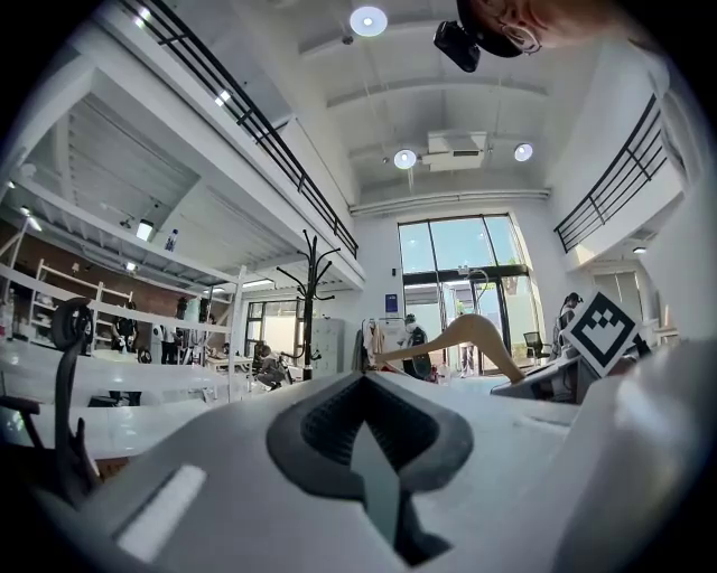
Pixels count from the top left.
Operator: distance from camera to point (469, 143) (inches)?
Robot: 99.6
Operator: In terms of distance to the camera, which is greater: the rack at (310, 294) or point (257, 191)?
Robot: point (257, 191)
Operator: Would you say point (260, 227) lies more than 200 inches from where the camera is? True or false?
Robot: false
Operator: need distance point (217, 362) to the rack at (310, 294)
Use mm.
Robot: 3327
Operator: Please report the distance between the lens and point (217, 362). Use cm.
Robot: 254.1
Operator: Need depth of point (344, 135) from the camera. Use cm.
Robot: 324.4
